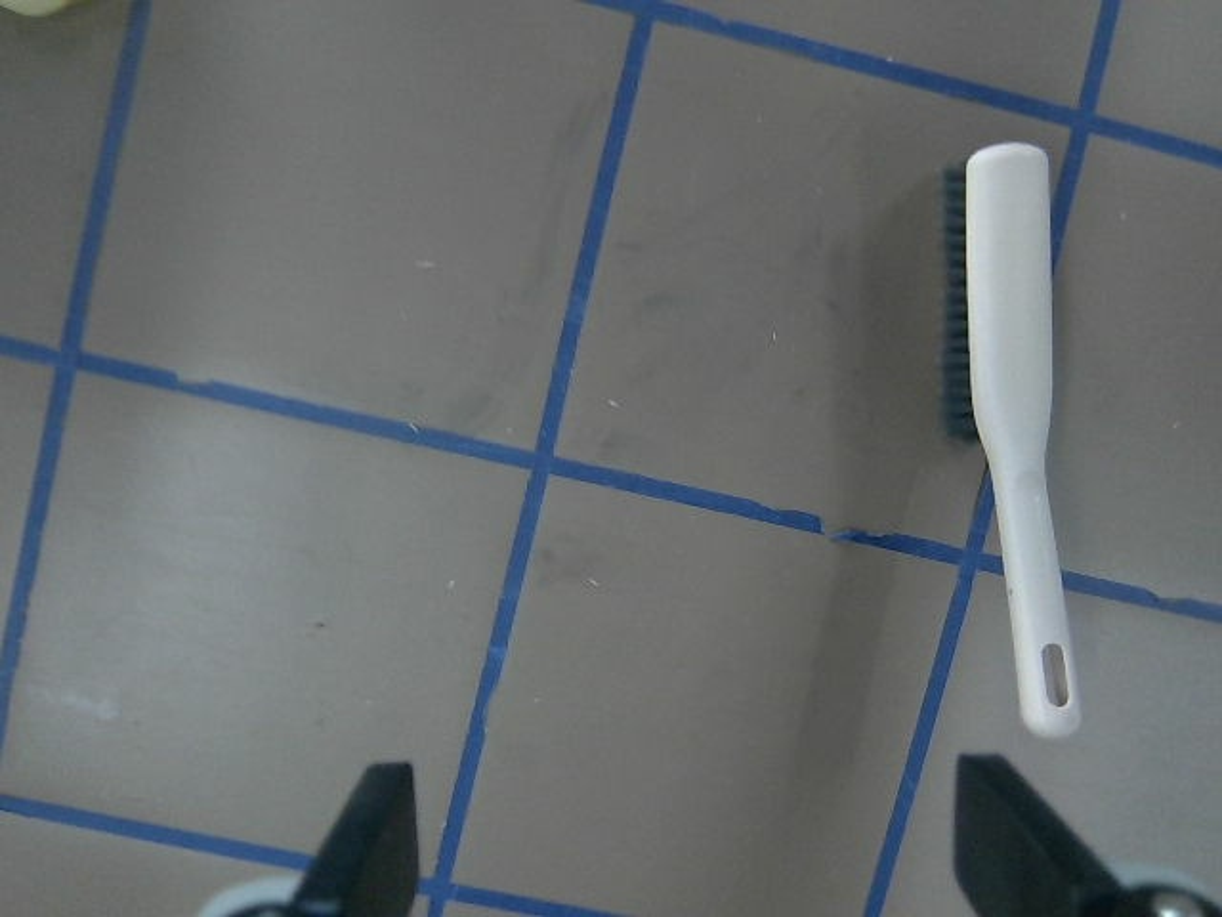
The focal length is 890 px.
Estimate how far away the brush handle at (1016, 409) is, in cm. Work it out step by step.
Physical size ≈ 26.9 cm
Opposite edges: (1001, 146), (1036, 733)
Size in pixels = √((1036 - 1001)² + (733 - 146)²) = 588 px
Depth = focal length · physical size / size in pixels = 890 · 26.9 / 588 = 40.7 cm
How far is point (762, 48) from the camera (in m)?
0.452
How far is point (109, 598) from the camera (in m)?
0.458
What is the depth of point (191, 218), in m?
0.444
